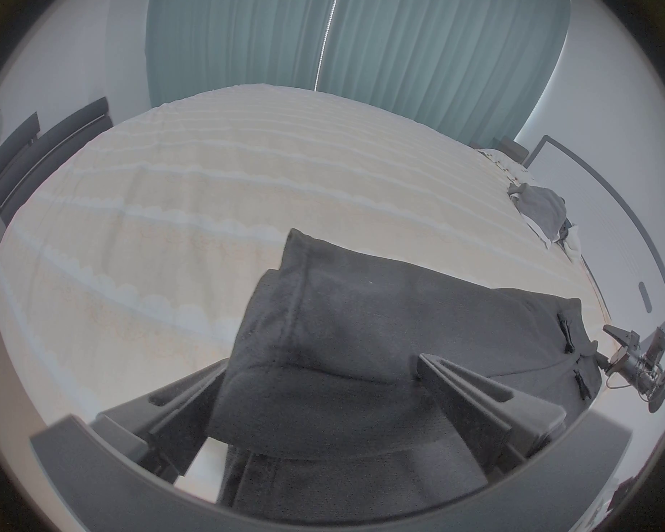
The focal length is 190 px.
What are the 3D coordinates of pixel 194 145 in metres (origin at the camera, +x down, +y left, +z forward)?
(-0.177, 0.200, 0.204)

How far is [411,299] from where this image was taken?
0.123 m

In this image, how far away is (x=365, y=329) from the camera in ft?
0.329

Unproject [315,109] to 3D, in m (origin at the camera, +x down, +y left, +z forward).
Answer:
(-0.456, 0.049, 0.449)

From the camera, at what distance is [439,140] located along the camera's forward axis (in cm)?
67.9

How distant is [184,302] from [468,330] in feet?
0.652

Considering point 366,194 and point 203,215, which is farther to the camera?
point 366,194

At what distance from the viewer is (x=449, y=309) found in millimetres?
125

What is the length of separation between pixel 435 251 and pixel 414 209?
6.6cm

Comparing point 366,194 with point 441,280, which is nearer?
point 441,280

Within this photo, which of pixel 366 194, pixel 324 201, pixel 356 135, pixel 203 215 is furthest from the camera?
pixel 356 135

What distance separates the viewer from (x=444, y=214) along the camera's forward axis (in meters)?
0.232

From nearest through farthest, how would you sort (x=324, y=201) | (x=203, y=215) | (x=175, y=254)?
(x=175, y=254) < (x=203, y=215) < (x=324, y=201)

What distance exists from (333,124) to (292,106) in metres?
0.184

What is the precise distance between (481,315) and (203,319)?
0.205 meters

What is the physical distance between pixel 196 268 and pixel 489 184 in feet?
2.448

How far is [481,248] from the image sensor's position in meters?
0.211

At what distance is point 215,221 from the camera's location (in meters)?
0.137

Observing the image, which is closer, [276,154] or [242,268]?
[242,268]

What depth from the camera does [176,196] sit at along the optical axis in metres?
0.142

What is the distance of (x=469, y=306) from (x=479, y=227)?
0.615ft

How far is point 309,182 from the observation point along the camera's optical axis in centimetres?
19.5

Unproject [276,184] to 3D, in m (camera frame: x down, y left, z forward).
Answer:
(-0.084, 0.058, 0.181)
